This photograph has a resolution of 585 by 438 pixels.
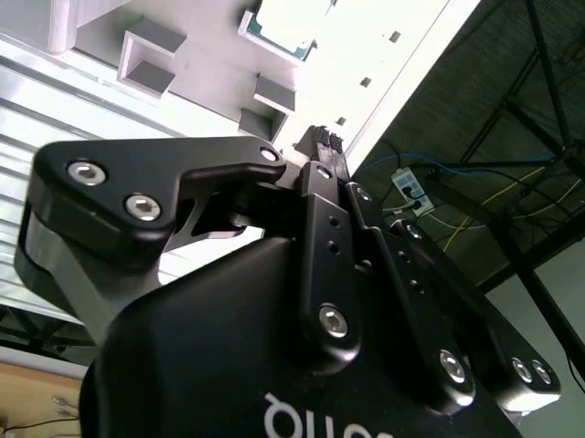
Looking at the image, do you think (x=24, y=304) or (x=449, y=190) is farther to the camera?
(x=449, y=190)

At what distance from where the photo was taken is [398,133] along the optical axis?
1.222 metres

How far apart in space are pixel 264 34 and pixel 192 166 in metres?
0.206

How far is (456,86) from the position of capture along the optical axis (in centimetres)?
111.5

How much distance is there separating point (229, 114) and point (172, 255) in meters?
0.205

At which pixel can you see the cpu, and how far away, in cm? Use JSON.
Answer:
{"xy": [288, 22], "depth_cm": 25.4}

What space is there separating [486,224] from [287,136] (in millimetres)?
1330

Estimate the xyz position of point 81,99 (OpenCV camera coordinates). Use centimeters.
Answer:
(-18.3, -10.4, 31.4)

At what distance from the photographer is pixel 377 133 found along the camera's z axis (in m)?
0.332

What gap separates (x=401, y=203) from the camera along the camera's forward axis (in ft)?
4.637

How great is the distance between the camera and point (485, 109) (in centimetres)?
116.0

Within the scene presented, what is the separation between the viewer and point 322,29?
0.884 feet

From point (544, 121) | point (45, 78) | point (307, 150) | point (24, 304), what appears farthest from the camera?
point (544, 121)

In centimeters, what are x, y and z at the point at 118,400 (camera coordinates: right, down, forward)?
(-2.5, 2.7, 5.2)

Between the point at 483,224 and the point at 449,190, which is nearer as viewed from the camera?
the point at 449,190

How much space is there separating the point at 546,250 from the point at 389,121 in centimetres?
107.1

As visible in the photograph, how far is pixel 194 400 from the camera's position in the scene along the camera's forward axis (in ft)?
0.177

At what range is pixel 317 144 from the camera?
0.156 metres
